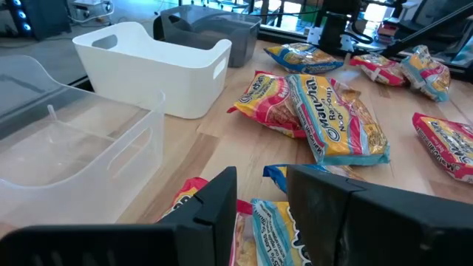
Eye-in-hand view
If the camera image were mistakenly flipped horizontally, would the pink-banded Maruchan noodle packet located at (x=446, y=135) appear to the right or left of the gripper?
Left
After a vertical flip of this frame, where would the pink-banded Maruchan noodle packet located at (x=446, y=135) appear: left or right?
Right
